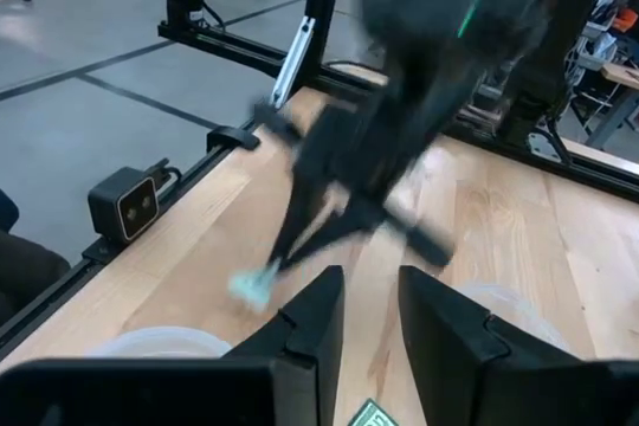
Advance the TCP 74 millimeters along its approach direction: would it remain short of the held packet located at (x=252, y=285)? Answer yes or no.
Yes.

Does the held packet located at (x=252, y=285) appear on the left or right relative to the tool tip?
Left.

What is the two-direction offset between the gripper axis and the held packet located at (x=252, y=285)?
70 millimeters left, then 92 millimeters down.

